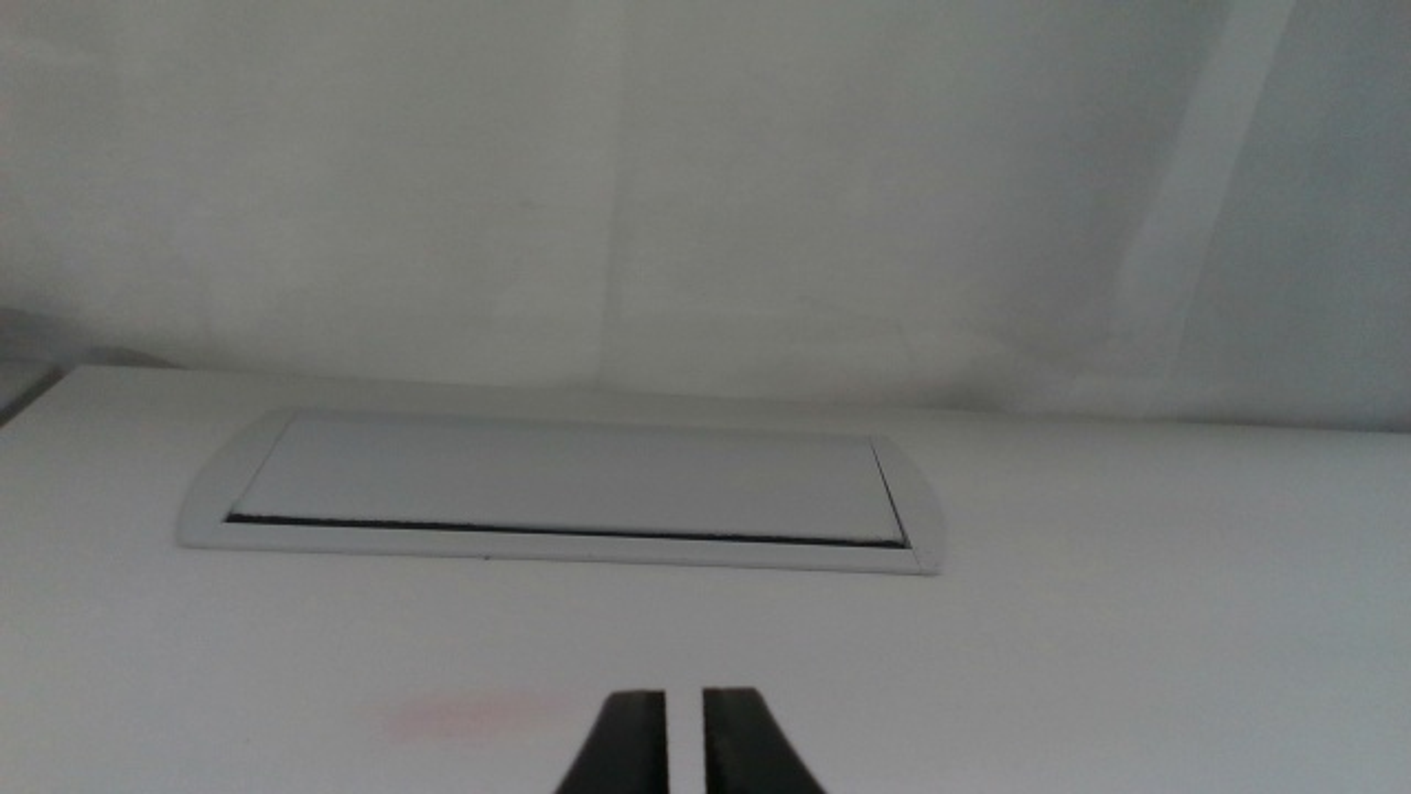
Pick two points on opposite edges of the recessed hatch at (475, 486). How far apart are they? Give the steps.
True span: about 34.3 cm
Opposite edges: (199, 476), (933, 503)
Span in the image = sqrt((933 - 199)^2 + (503 - 476)^2) = 734 px
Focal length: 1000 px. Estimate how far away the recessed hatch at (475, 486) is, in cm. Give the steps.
Depth = focal length * true span / span in the image = 1000 * 34.3 / 734 = 46.7 cm
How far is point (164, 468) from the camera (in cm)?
46.4
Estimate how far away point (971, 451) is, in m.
0.551
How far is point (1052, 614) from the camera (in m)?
0.420
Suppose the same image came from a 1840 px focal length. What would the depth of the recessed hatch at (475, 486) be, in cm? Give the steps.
Depth = focal length * true span / span in the image = 1840 * 34.3 / 734 = 86.0 cm
